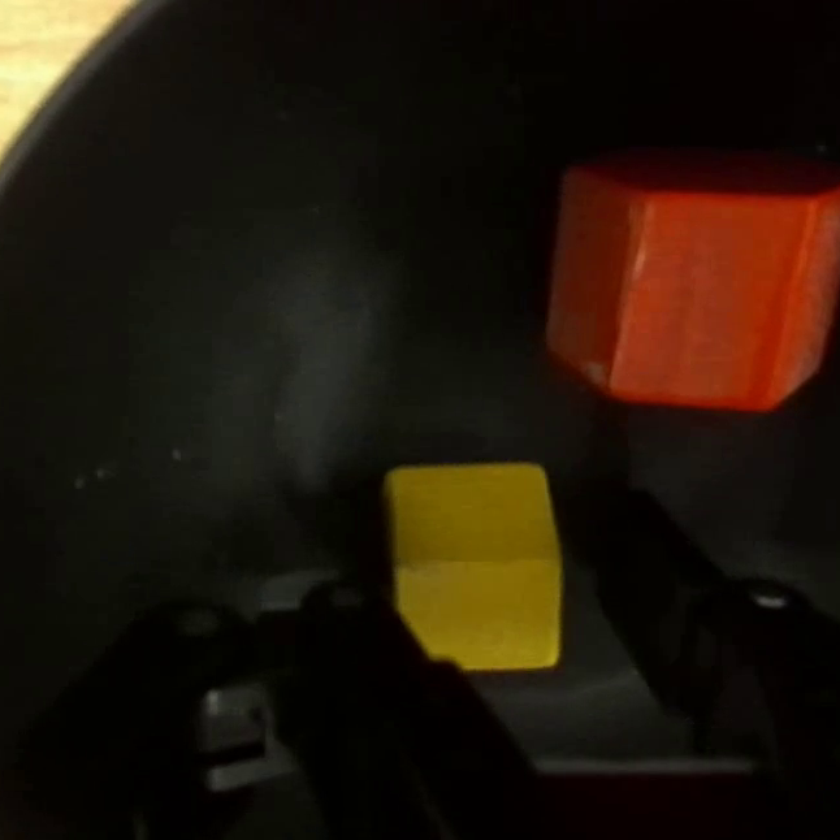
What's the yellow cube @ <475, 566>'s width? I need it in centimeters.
2.5 cm

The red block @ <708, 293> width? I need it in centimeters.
3.7 cm

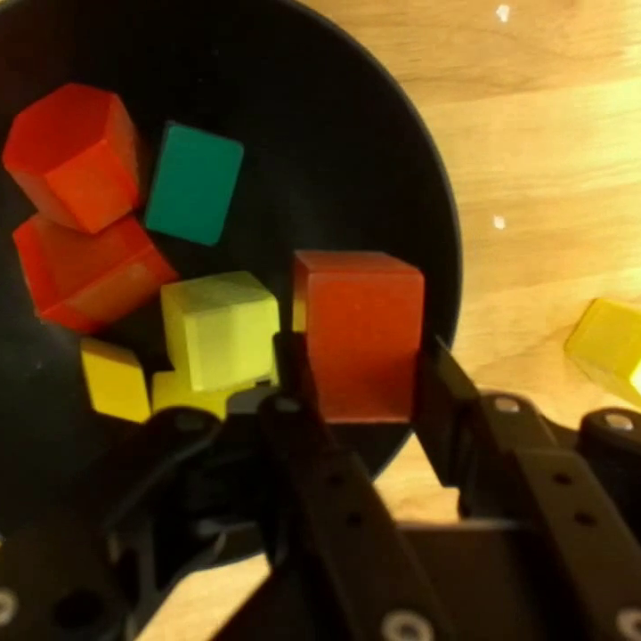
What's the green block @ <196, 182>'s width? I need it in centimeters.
2.5 cm

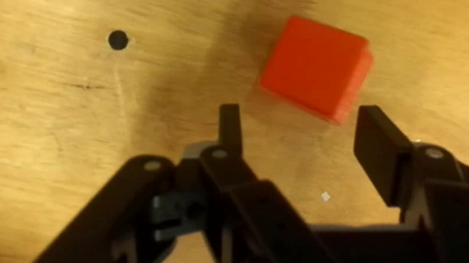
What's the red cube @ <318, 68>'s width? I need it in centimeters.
4.3 cm

